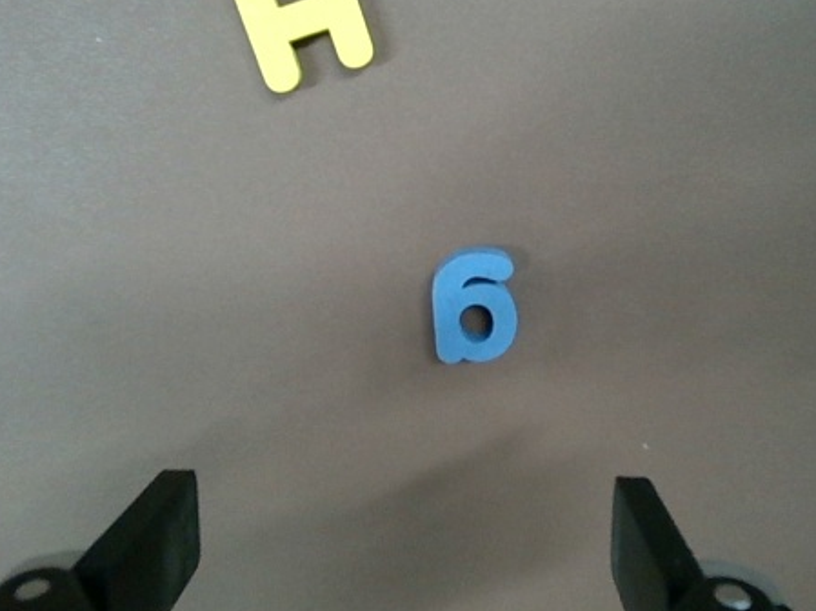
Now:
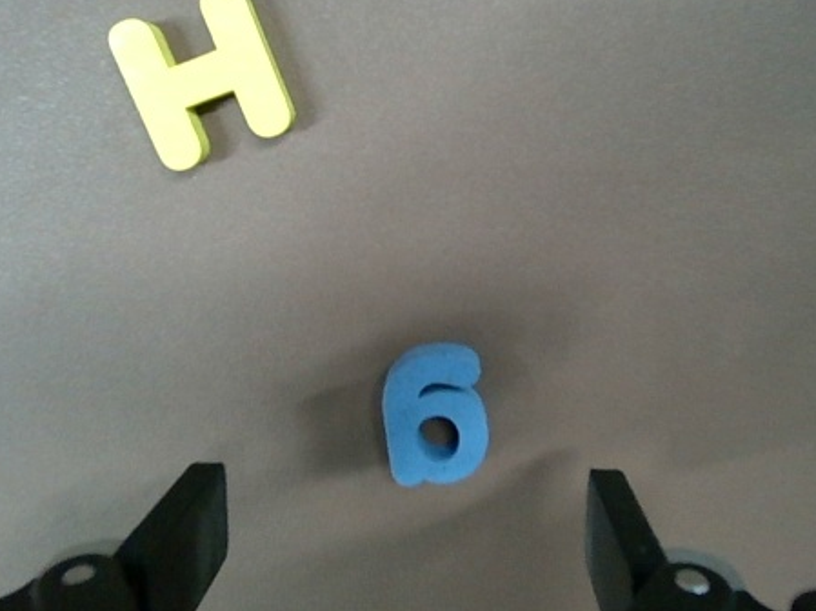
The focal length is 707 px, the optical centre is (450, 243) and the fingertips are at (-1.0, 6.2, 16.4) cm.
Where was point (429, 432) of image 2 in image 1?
[469, 318]
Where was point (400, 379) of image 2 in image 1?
[448, 274]
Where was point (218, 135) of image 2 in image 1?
[310, 66]
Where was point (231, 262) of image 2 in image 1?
[313, 173]
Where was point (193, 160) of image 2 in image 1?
[291, 85]
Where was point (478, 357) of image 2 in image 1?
[511, 260]
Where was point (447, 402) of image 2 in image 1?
[485, 293]
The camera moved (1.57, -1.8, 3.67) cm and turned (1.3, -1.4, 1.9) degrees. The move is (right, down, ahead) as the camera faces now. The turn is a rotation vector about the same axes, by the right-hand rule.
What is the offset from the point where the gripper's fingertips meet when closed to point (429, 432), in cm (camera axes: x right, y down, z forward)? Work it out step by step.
Match in image 1: (469, 318)
Lens distortion: small
Without the rotation = (469, 318) rotated by (-1.3, 1.4, -1.9) degrees = (489, 333)
Parallax in y = 333 - 432 = -99 px
Pixels from centre = 333 - 243 = 90 px
Depth = (focal length * move down - pixels from centre * move ahead) / parallax = (707 * (-1.8) - 90 * 3.67) / (-99) = (-1272.6 - 330.3) / (-99) = -1602.9 / (-99) = 16.2 cm
Right of the camera = (x - centre x) * depth / focal length = (429 - 450) * 16.2 / 707 = -0.5 cm
Down from the camera = (y - centre y) * depth / focal length = (432 - 243) * 16.2 / 707 = 4.3 cm
Offset = (right, down, depth) - fingertips = (-0.5, 4.3, 16.2) - (-1.0, 6.2, 16.4) = (0.5, -1.9, -0.2) cm
Would closing now pinch that exact spot? no
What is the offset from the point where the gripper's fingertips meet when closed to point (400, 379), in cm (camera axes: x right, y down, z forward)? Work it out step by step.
Match in image 1: (448, 274)
Lens distortion: small
Without the rotation = (448, 274) rotated by (-1.3, 1.4, -1.9) degrees = (467, 290)
Parallax in y = 290 - 379 = -89 px
Pixels from centre = 290 - 243 = 47 px
Depth = (focal length * move down - pixels from centre * move ahead) / parallax = (707 * (-1.8) - 47 * 3.67) / (-89) = (-1272.6 - 172.49) / (-89) = -1445.09 / (-89) = 16.2 cm
Right of the camera = (x - centre x) * depth / focal length = (400 - 450) * 16.2 / 707 = -1.1 cm
Down from the camera = (y - centre y) * depth / focal length = (379 - 243) * 16.2 / 707 = 3.1 cm
Offset = (right, down, depth) - fingertips = (-1.1, 3.1, 16.2) - (-1.0, 6.2, 16.4) = (-0.1, -3.1, -0.2) cm
Would closing now pinch that exact spot? no
